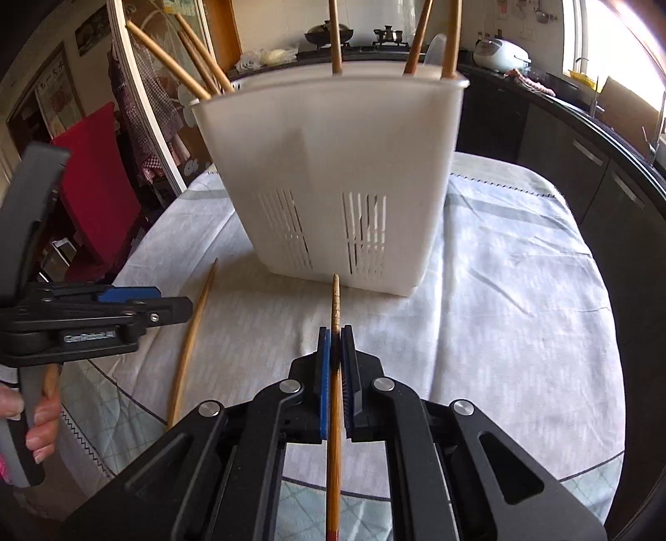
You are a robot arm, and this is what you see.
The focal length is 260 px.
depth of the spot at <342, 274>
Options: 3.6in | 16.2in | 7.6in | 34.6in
7.6in

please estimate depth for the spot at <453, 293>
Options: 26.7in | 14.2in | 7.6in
7.6in

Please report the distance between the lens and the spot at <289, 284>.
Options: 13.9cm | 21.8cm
21.8cm

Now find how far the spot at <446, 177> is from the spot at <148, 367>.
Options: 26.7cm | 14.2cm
26.7cm

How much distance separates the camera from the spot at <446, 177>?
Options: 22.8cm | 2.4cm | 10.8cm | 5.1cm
10.8cm

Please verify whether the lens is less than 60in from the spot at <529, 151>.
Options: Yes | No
Yes

